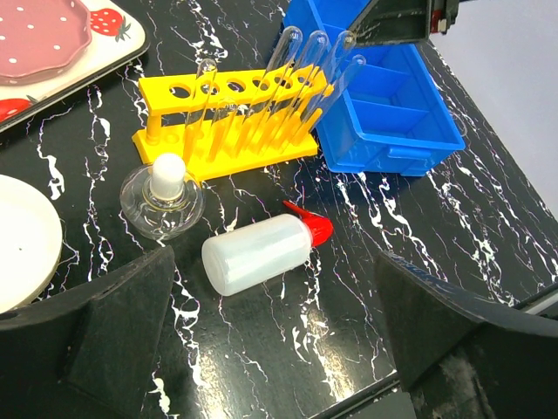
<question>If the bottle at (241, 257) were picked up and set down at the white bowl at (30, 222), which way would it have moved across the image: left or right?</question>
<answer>left</answer>
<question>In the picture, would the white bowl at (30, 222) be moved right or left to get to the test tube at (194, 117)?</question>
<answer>right</answer>
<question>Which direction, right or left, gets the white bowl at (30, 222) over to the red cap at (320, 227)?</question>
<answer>right</answer>
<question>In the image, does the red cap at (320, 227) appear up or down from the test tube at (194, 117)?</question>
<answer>down</answer>
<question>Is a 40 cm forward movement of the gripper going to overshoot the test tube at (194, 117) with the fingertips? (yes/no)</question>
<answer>yes</answer>
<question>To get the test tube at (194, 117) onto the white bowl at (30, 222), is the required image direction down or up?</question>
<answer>down</answer>
